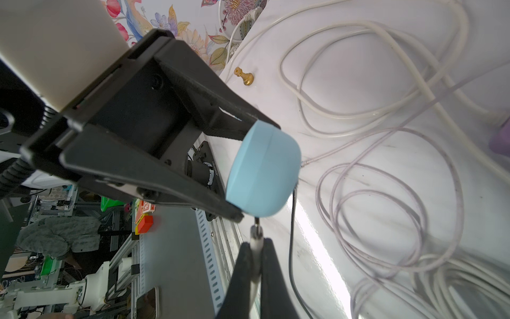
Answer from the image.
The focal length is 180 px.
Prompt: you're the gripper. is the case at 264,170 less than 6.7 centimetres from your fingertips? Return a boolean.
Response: true

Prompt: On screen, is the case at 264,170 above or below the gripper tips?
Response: above

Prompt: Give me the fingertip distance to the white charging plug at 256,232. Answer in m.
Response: 0.018 metres

